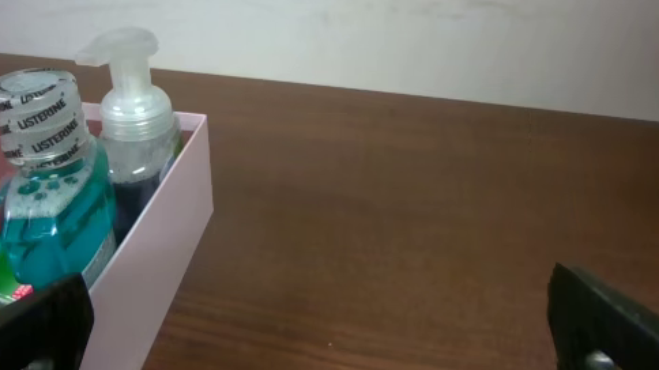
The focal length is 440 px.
To be level with the container at pixel 165,246, the gripper must still advance 15 cm.
To be level with the mouthwash bottle at pixel 54,197, the gripper must still advance 7 cm.
With the gripper as reference, the mouthwash bottle at pixel 54,197 sits to the left.
For the fingers to line up with the container at pixel 165,246, the hand should shift 9 cm to the left.
